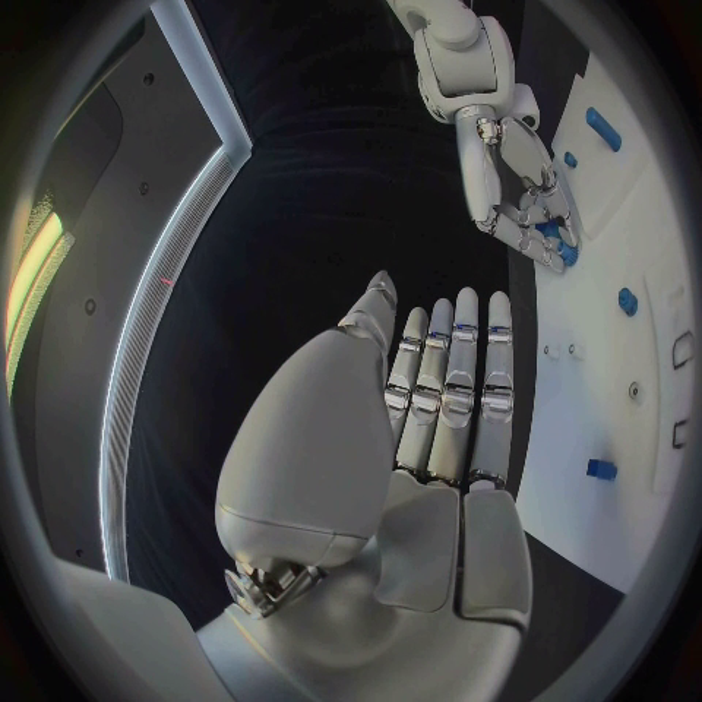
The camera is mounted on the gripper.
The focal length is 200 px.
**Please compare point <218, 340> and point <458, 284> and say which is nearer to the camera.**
point <458, 284>

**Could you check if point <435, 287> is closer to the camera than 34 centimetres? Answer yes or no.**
no

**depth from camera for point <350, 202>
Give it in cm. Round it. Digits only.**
74

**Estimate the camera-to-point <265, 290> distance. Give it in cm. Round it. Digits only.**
73

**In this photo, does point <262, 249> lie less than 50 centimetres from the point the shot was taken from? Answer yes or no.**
no

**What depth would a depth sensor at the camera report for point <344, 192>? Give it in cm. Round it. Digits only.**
76

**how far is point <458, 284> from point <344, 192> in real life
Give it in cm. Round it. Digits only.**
56

